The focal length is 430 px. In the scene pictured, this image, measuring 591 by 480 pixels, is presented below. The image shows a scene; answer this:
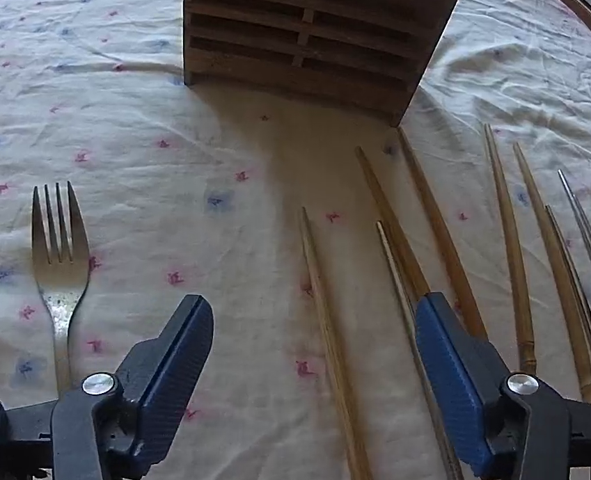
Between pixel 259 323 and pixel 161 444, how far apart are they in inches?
4.01

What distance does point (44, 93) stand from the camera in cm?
22.5

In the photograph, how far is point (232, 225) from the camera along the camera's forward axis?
0.202 metres

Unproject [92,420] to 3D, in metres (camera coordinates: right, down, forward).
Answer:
(-0.037, 0.034, 0.068)

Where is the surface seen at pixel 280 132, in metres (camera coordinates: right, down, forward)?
(-0.009, -0.061, 0.240)

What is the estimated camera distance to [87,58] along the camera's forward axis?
0.811 feet

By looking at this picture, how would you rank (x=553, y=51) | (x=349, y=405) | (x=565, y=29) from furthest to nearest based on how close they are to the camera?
(x=565, y=29), (x=553, y=51), (x=349, y=405)

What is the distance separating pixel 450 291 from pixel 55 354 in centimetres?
18.3

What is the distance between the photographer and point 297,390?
0.166 m

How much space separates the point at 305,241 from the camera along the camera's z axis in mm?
203

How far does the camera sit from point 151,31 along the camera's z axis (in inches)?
10.81

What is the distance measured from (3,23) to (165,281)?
0.276 m

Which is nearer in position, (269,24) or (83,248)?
(83,248)

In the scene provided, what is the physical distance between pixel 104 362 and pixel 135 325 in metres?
0.021

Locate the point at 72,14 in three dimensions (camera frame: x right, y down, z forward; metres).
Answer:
(-0.181, -0.174, 0.275)

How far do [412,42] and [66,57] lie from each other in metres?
0.227

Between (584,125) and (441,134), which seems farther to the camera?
(584,125)

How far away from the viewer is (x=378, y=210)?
22.2cm

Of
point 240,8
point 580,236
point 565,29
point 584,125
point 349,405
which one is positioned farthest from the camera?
point 565,29

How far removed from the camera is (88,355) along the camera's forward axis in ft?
0.511

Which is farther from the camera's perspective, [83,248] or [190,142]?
[190,142]

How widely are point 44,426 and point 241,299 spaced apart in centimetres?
11.7

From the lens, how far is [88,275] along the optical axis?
175 mm
